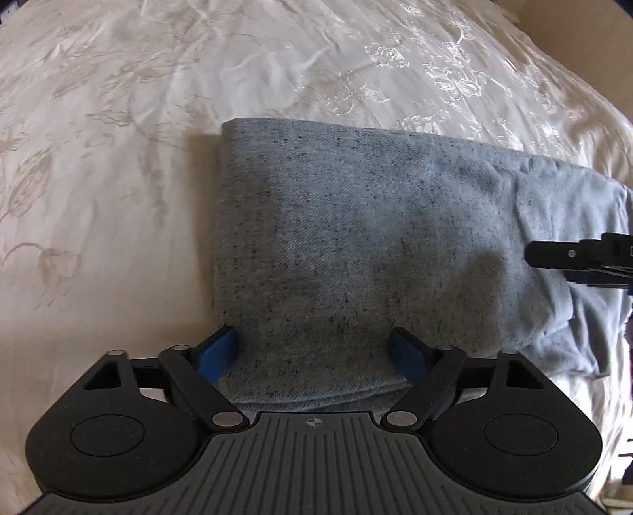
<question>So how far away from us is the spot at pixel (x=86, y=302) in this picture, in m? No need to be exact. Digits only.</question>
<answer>0.12</answer>
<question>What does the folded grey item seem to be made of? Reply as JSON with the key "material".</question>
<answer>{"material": "woven fabric"}</answer>
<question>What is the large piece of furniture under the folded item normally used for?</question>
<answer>Sleeping or resting</answer>
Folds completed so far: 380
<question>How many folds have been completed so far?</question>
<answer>380 folds</answer>
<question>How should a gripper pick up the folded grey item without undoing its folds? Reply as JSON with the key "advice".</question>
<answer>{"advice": "Grip all the folded layers together, lift slowly and keep it level so it doesn't unfold."}</answer>
